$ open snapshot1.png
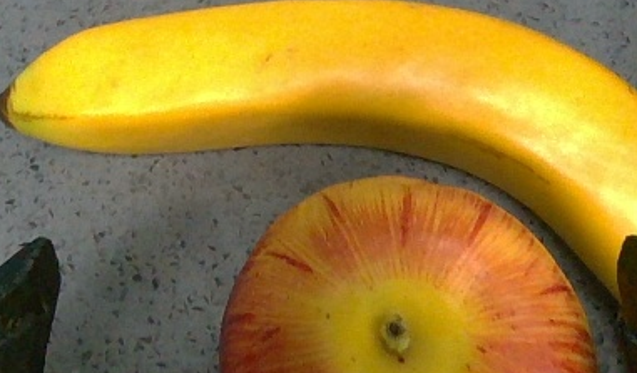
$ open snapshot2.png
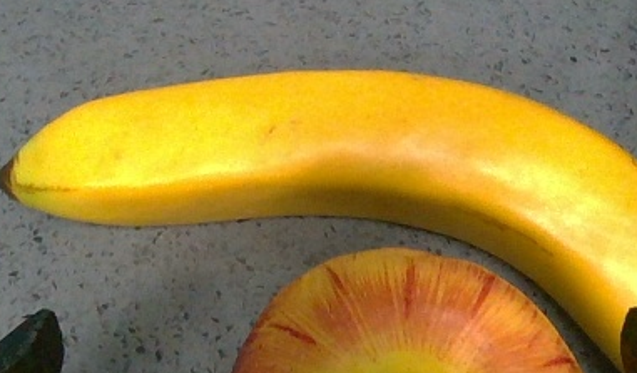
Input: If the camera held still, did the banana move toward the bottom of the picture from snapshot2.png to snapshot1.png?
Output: no
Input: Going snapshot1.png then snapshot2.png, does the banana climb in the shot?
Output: no
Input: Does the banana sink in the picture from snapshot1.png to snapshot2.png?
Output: yes
